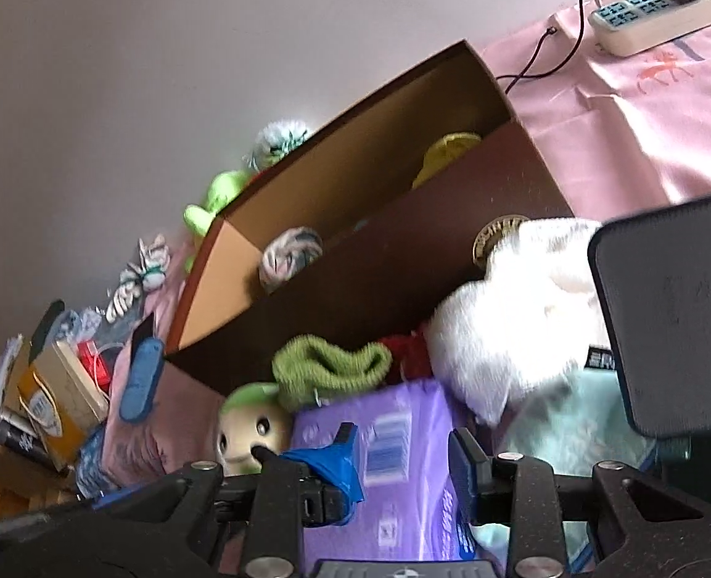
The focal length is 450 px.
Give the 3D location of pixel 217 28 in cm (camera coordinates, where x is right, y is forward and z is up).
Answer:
(-22.2, 60.7, 40.2)

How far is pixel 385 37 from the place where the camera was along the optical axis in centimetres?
60.6

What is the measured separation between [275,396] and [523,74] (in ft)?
1.44

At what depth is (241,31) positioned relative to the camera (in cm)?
61.1

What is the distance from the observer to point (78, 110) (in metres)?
0.71

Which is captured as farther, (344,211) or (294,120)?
(294,120)

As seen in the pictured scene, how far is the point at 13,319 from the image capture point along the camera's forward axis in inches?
47.29

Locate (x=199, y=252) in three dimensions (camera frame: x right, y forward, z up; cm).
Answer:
(-15.8, 44.7, 3.8)

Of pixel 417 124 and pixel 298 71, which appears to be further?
pixel 298 71

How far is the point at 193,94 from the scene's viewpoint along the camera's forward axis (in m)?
0.69

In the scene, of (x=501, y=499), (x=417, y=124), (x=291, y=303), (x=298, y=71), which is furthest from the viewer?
(x=298, y=71)

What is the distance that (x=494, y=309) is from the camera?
0.22 m

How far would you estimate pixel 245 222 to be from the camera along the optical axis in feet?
1.63

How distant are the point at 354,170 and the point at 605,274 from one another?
353 millimetres

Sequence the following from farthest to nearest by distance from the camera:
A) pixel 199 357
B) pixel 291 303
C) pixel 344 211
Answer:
pixel 344 211, pixel 199 357, pixel 291 303

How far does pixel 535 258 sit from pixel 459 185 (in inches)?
2.37

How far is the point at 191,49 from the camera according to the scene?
63.4 cm

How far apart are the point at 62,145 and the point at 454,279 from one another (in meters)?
0.87

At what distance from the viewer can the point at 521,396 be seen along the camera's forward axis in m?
0.20

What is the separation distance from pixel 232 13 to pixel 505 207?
22.79 inches

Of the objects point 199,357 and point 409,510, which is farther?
point 199,357

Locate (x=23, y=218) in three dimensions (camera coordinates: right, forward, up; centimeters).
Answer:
(-82.4, 90.9, 18.7)

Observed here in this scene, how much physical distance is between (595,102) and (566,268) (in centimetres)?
21.9
